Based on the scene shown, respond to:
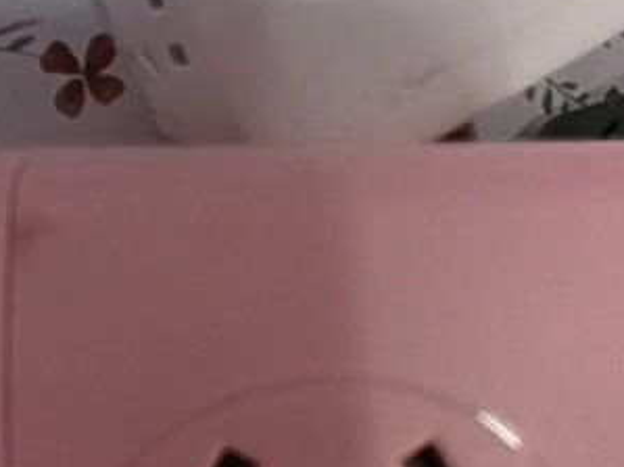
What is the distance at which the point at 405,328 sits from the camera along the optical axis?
50mm

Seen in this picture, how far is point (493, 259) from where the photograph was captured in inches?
2.04

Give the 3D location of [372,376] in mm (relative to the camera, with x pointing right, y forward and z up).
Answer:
(4, 49, -10)

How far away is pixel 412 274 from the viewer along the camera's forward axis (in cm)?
5.1

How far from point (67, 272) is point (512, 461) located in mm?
35

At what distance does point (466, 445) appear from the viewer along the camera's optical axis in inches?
1.95

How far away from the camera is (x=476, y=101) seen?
0.204 ft

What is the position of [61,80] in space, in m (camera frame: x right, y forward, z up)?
(-0.037, 0.098, 0.022)

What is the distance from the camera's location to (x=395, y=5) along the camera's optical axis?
0.182ft

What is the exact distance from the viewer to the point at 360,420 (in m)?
0.049

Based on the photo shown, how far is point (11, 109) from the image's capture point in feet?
0.315

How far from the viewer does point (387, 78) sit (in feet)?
0.189

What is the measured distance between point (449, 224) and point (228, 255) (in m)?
0.016

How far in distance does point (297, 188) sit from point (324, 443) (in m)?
0.018

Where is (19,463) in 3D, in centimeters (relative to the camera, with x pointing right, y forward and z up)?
(-2.0, 4.5, -1.7)

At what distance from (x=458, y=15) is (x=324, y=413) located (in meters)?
0.034
